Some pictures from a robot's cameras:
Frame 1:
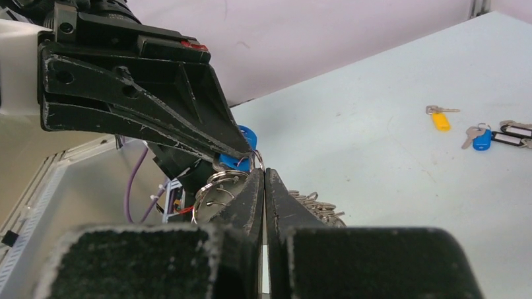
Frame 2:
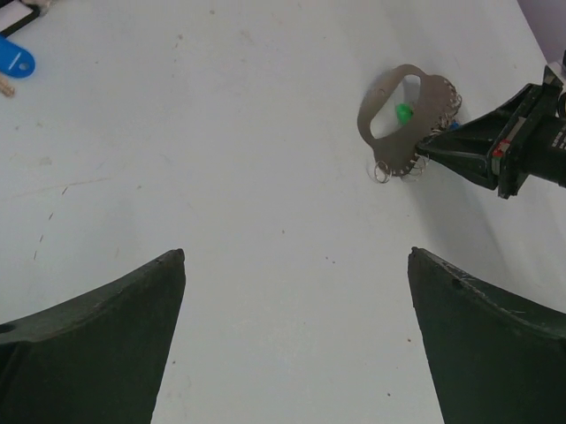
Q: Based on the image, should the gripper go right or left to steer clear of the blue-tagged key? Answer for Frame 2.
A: Right
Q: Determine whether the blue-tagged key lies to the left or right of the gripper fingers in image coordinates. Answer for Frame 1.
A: Right
